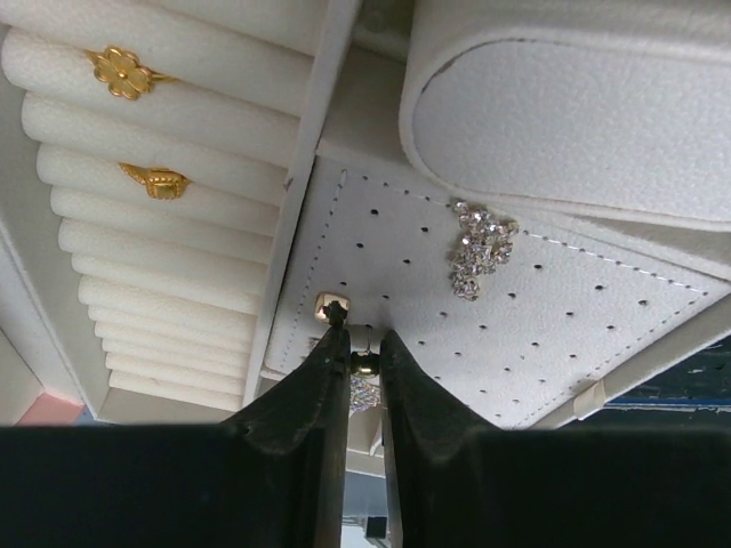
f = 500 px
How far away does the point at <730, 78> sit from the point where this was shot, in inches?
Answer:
2.6 in
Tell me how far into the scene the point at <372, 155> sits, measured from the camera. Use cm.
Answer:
9.3 cm
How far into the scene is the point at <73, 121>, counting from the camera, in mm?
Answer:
107 mm
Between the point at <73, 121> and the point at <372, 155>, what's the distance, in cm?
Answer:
6.7 cm
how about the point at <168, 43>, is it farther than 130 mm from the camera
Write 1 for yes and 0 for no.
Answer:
0
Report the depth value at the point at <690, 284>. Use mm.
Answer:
109 mm
